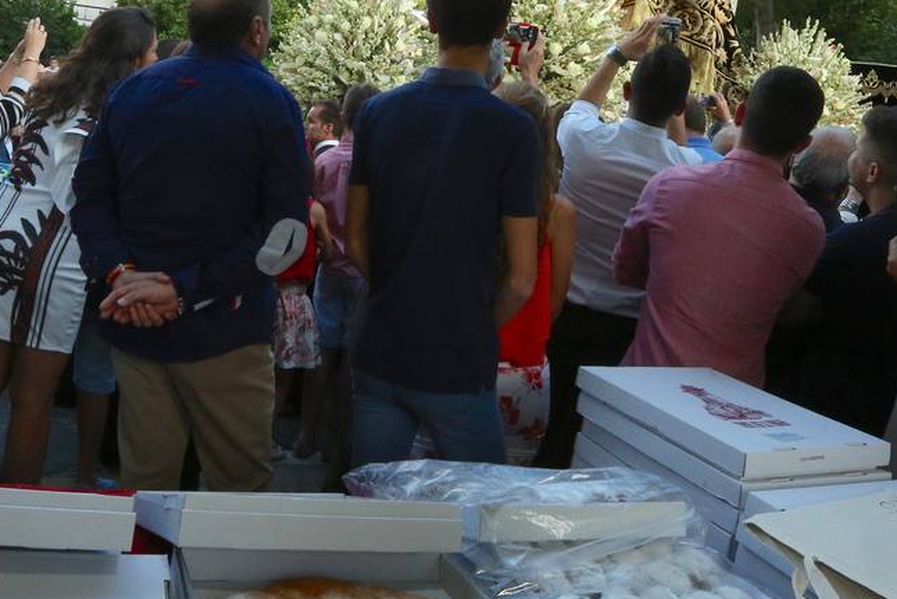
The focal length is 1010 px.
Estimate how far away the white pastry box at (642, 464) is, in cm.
193.0
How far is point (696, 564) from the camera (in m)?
1.483
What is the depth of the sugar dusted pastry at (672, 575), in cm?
143.7
